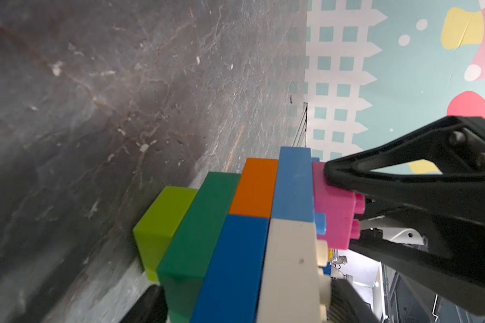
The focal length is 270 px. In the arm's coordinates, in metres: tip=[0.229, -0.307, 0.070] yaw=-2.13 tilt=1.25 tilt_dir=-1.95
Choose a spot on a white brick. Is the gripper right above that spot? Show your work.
White brick: at (288, 289)
Spot straight below the gripper: (195, 286)
Offset right in the picture ~ -0.001 m
Offset up in the picture ~ 0.010 m
Picture right, in the arm's axes = (cos(yaw), sin(yaw)) = (cos(-2.13), sin(-2.13)) = (-0.531, -0.848)
Picture up, in the arm's axes = (-sin(yaw), cos(yaw)) = (0.848, -0.531)
Move = offset right * picture right + offset up * picture up = -0.001 * (-0.531, -0.848) + 0.010 * (0.848, -0.531) = (0.009, -0.004) m
New position = tip + move = (0.229, -0.307) + (0.009, -0.004) = (0.238, -0.311) m
Length of the move = sqrt(0.009**2 + (-0.004)**2) = 0.010 m
Lined up (within 0.02 m)? 0.010 < 0.02, so yes
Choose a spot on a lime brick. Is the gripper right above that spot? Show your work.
Lime brick: at (161, 223)
Spot straight below the gripper: (195, 286)
Offset right in the picture ~ 0.016 m (measured in the arm's xy plane; from this camera angle, the point appears left of the landing spot)
Offset up in the picture ~ 0.011 m
Picture right, in the arm's axes = (cos(yaw), sin(yaw)) = (cos(-2.13), sin(-2.13)) = (-0.531, -0.848)
Picture up, in the arm's axes = (-sin(yaw), cos(yaw)) = (0.848, -0.531)
Move = offset right * picture right + offset up * picture up = 0.016 * (-0.531, -0.848) + 0.011 * (0.848, -0.531) = (0.001, -0.019) m
New position = tip + move = (0.229, -0.307) + (0.001, -0.019) = (0.230, -0.326) m
Length of the move = sqrt(0.001**2 + (-0.019)**2) = 0.019 m
Lined up (within 0.02 m)? 0.019 < 0.02, so yes
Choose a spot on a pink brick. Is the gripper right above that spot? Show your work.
Pink brick: at (335, 211)
Spot straight below the gripper: (195, 286)
Offset right in the picture ~ 0.064 m
Offset up in the picture ~ 0.005 m
Picture right, in the arm's axes = (cos(yaw), sin(yaw)) = (cos(-2.13), sin(-2.13)) = (-0.531, -0.848)
Picture up, in the arm's axes = (-sin(yaw), cos(yaw)) = (0.848, -0.531)
Move = offset right * picture right + offset up * picture up = 0.064 * (-0.531, -0.848) + 0.005 * (0.848, -0.531) = (-0.030, -0.057) m
New position = tip + move = (0.229, -0.307) + (-0.030, -0.057) = (0.199, -0.364) m
Length of the move = sqrt((-0.030)**2 + (-0.057)**2) = 0.064 m
Lined up (within 0.02 m)? 0.064 >= 0.02, so no
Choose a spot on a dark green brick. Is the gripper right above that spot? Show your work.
Dark green brick: at (197, 231)
Spot straight below the gripper: (195, 286)
Offset right in the picture ~ 0.016 m
Offset up in the picture ~ 0.011 m
Picture right, in the arm's axes = (cos(yaw), sin(yaw)) = (cos(-2.13), sin(-2.13)) = (-0.531, -0.848)
Picture up, in the arm's axes = (-sin(yaw), cos(yaw)) = (0.848, -0.531)
Move = offset right * picture right + offset up * picture up = 0.016 * (-0.531, -0.848) + 0.011 * (0.848, -0.531) = (0.001, -0.019) m
New position = tip + move = (0.229, -0.307) + (0.001, -0.019) = (0.230, -0.326) m
Length of the move = sqrt(0.001**2 + (-0.019)**2) = 0.019 m
Lined up (within 0.02 m)? 0.019 < 0.02, so yes
